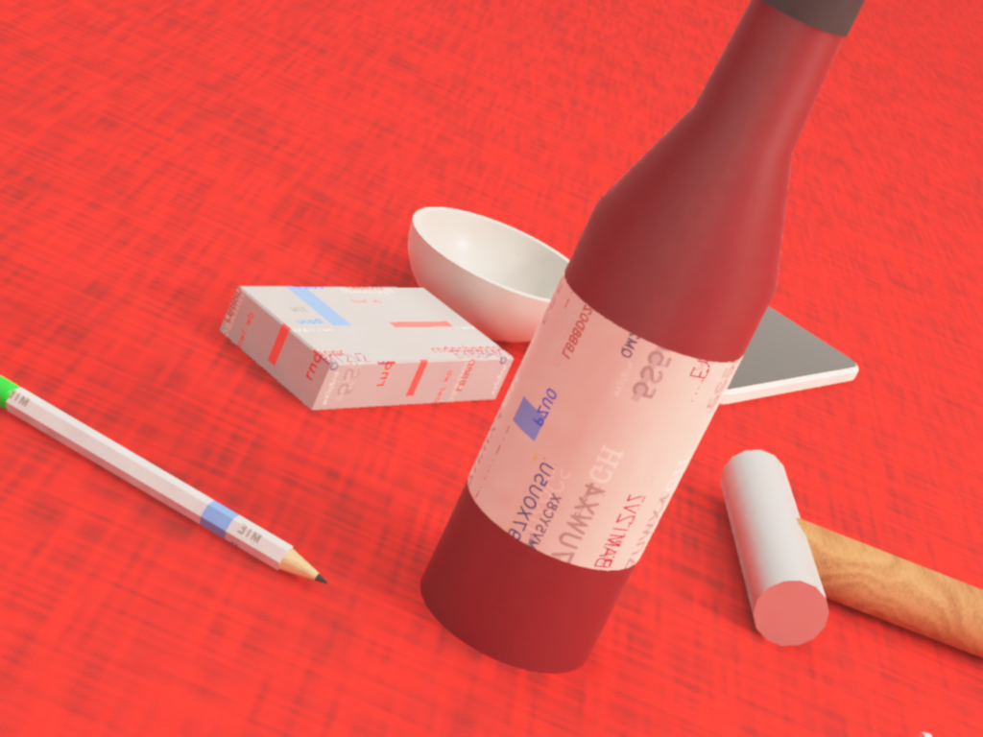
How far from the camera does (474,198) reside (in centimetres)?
103.3

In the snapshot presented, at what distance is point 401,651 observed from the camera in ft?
1.921

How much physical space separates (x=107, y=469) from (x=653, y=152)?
196 mm

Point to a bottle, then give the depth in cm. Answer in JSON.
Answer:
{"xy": [634, 355], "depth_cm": 56.6}

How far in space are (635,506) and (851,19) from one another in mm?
157

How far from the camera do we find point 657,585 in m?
0.699

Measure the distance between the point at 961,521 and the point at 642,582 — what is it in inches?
10.02

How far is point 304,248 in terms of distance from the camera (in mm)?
860

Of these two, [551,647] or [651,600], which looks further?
[651,600]

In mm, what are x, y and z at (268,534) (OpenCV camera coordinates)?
(-69, 51, 598)

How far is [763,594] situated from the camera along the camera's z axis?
689 mm

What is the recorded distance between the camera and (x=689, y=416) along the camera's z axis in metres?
0.579

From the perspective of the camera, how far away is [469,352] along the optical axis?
0.769m

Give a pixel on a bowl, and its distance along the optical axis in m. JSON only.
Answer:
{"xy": [491, 260], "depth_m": 0.896}

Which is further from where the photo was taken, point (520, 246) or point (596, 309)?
point (520, 246)

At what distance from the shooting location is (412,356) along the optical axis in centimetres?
74.1

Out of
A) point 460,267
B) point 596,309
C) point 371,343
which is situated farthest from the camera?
point 460,267

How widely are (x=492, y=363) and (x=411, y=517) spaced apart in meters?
0.124

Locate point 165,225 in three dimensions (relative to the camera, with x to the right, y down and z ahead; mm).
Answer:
(-137, -60, 816)
